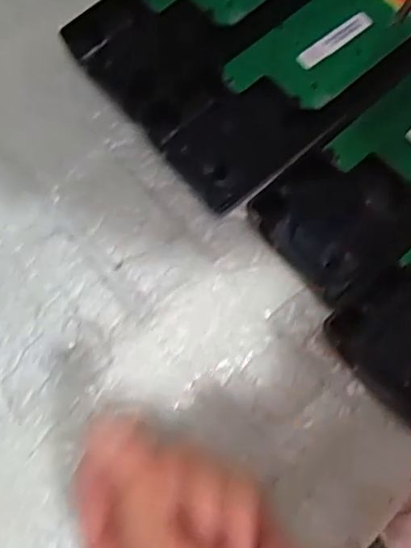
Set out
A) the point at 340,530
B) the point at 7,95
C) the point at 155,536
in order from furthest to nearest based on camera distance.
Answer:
the point at 7,95
the point at 340,530
the point at 155,536

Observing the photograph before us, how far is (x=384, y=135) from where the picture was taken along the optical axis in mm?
306

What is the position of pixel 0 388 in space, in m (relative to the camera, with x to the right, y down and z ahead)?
(-0.103, 0.057, 0.281)

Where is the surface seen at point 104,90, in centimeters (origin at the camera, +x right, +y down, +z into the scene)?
(-5.8, -10.6, 31.8)

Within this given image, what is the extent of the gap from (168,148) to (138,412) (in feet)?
0.465

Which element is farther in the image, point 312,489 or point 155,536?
point 312,489

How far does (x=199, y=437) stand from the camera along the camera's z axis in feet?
0.912

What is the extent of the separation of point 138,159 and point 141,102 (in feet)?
0.109

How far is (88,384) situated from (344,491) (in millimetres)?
133

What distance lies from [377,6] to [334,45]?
38mm

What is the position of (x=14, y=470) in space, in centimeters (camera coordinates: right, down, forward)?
(-9.2, 9.4, 27.2)

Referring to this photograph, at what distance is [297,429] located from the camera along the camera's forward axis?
11.13 inches

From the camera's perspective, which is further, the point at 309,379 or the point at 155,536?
the point at 309,379

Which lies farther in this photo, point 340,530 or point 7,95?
point 7,95

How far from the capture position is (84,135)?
0.312 metres

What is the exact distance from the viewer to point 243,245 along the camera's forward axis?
301 mm

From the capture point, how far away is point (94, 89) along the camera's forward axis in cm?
31.8

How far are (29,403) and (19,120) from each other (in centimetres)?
15.6

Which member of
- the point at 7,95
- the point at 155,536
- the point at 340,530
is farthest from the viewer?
the point at 7,95

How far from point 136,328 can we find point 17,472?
8.9cm

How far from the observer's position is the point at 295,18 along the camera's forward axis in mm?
323

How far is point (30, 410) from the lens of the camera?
279mm

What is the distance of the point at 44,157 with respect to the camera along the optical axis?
1.010 ft
